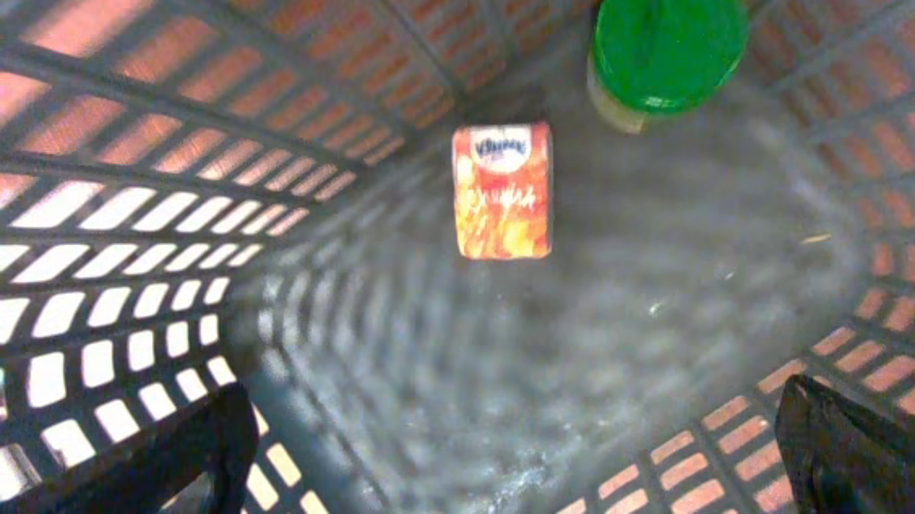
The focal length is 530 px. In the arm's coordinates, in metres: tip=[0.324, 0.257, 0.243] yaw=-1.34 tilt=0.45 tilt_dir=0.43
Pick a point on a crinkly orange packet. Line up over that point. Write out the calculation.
Crinkly orange packet: at (503, 154)
Where the gripper would land: (553, 274)
Offset right in the image: about -0.028 m
Offset up in the image: about 0.069 m
Image right, in the arm's axes = (cos(yaw), sin(yaw)) = (cos(-1.34), sin(-1.34)) = (0.229, -0.973)
Image up, in the arm's axes = (-sin(yaw), cos(yaw)) = (0.973, 0.229)
Move = offset right * image right + offset up * image up = -0.028 * (0.229, -0.973) + 0.069 * (0.973, 0.229) = (0.061, 0.043) m
Target = tip + move = (0.324, 0.257) + (0.061, 0.043) = (0.385, 0.300) m
Length of the move = sqrt(0.061^2 + 0.043^2) = 0.075 m
Lined up before the move (within 0.02 m)? 0.075 >= 0.02, so no
